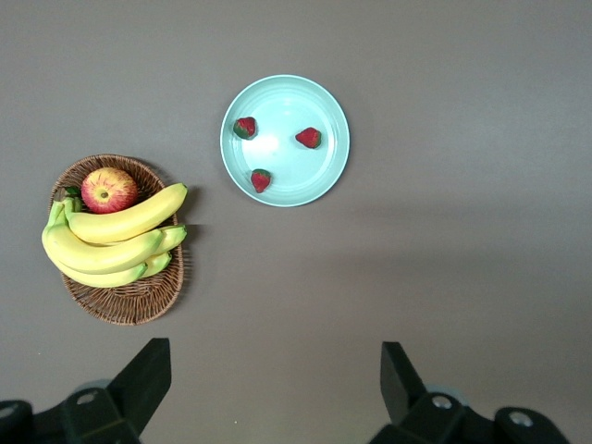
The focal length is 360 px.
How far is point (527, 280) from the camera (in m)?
0.606
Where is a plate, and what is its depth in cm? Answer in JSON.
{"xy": [287, 104], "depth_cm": 55.8}
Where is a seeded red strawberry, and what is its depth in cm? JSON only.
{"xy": [245, 127], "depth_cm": 53.8}
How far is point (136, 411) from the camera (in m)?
0.119
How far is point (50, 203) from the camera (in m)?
0.561
